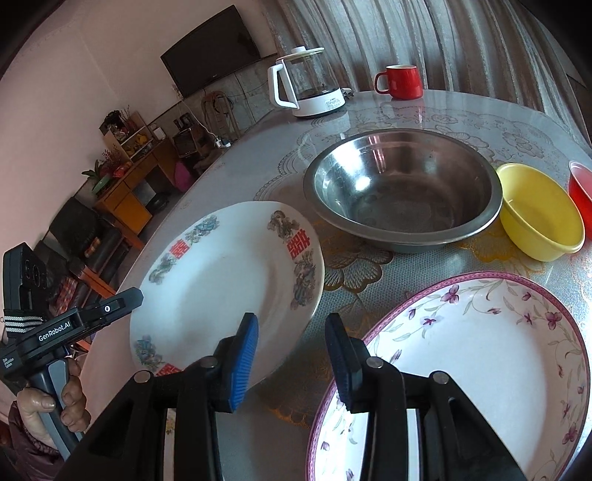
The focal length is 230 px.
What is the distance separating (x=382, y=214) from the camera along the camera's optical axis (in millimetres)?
206

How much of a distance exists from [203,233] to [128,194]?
2571mm

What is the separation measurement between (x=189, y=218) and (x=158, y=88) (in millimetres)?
2613

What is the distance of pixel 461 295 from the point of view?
119 millimetres

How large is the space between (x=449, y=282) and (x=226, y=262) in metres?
0.198

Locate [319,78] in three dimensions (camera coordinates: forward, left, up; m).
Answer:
(0.392, -0.065, 0.405)

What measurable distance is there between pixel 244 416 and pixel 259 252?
0.145 m

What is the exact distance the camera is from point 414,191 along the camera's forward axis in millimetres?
202

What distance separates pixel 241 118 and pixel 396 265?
2.233 metres

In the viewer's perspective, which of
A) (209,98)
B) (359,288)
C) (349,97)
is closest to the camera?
(359,288)

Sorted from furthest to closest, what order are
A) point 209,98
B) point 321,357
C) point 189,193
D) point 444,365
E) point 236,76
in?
point 209,98, point 236,76, point 189,193, point 321,357, point 444,365

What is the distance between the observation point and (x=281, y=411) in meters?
0.130

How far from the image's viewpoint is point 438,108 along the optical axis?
1.082 feet

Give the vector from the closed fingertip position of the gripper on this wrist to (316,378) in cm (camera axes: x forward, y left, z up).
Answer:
(1.0, -1.6, -4.5)

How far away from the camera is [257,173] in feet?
1.157

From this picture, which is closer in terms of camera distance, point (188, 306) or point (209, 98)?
point (188, 306)

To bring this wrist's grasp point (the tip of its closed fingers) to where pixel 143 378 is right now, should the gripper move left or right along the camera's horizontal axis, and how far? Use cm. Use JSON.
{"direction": "left", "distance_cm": 5.2}

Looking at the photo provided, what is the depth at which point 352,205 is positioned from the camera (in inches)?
8.64

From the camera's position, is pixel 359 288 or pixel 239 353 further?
pixel 359 288

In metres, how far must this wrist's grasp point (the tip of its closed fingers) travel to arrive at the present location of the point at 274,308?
0.046

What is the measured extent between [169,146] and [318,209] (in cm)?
293.2

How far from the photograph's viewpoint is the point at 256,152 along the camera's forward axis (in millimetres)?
419

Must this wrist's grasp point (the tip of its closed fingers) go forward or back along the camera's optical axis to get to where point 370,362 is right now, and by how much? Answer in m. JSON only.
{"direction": "back", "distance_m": 0.060}

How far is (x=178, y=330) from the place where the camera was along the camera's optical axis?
0.627ft

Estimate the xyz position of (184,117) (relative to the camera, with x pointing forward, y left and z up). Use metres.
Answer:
(1.947, 1.175, 1.549)

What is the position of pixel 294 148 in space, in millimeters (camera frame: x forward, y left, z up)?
(372, -6, 195)

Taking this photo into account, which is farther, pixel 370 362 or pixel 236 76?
pixel 236 76
